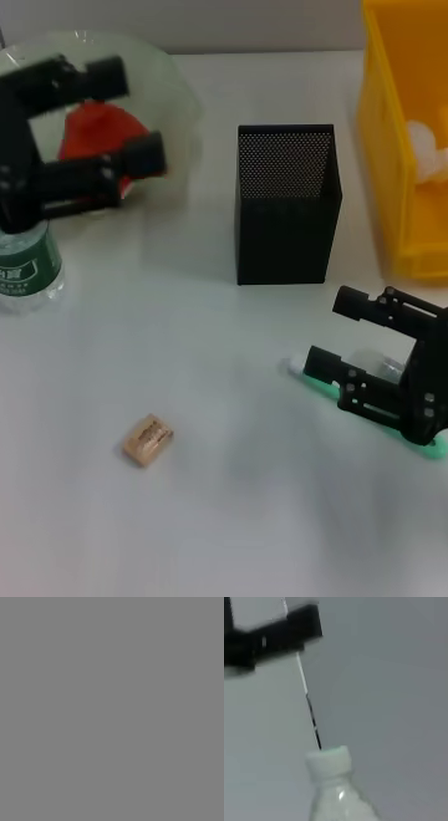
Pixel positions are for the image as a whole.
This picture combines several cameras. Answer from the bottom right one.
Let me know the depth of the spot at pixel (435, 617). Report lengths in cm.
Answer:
about 72.7cm
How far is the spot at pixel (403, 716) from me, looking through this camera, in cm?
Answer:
about 81.3cm
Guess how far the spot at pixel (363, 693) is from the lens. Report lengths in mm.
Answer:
about 868mm
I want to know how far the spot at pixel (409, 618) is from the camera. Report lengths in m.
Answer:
about 0.762m
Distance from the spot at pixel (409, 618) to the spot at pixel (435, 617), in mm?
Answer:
about 44mm
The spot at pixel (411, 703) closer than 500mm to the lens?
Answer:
nope
